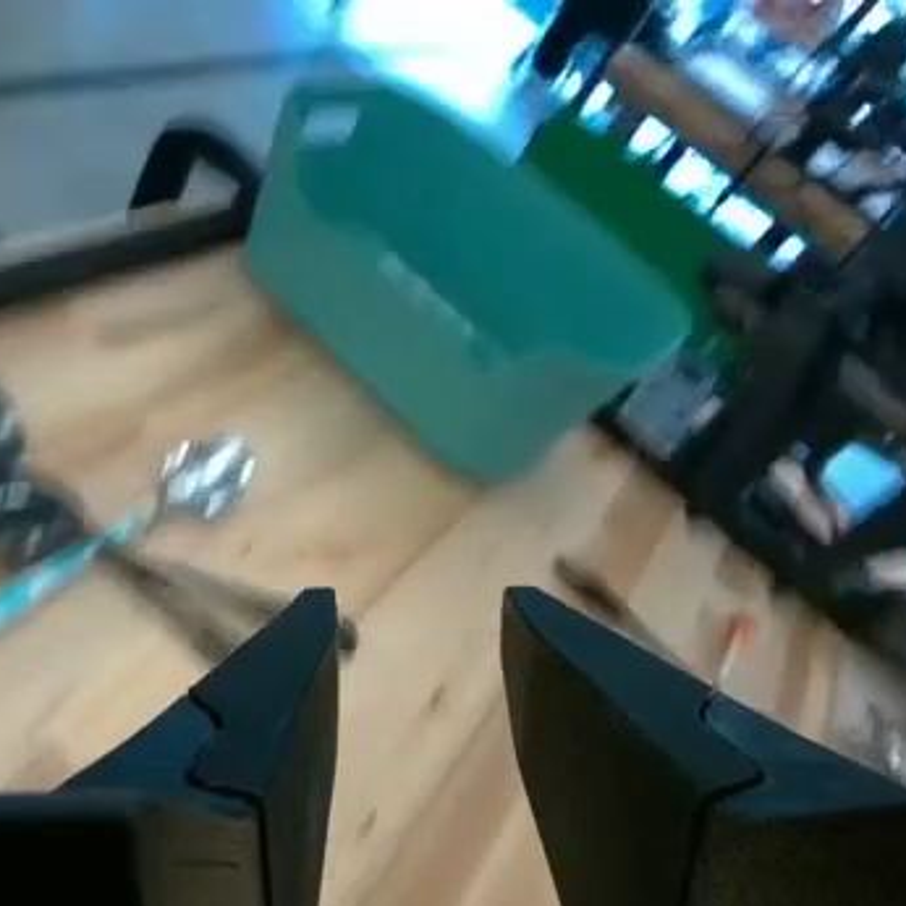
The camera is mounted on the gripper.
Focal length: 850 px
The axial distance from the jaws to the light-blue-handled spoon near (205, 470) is 298 mm.
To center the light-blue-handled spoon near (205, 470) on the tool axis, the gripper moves 79 mm left and 83 mm down.
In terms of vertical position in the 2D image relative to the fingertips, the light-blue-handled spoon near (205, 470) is further up.
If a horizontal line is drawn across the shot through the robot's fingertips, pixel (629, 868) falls below it.
